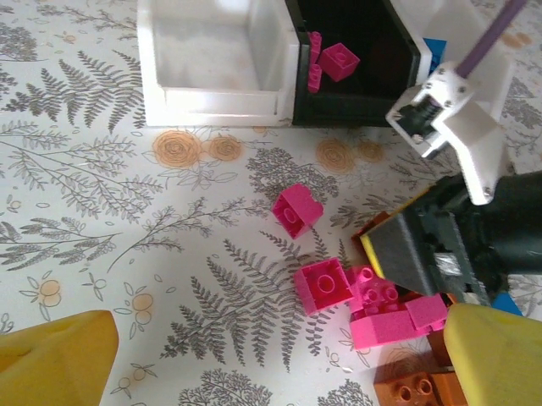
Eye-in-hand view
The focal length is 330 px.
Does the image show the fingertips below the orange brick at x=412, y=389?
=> no
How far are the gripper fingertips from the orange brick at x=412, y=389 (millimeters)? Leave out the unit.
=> 174
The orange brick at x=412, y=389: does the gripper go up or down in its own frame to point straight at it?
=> down
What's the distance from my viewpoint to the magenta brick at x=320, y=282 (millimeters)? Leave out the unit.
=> 234
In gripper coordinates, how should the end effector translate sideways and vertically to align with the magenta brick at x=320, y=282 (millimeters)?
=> 31 right and 81 down
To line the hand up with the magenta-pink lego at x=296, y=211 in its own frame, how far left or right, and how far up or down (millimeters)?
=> 15 right and 40 down
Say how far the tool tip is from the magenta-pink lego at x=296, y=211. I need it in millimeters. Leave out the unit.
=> 155
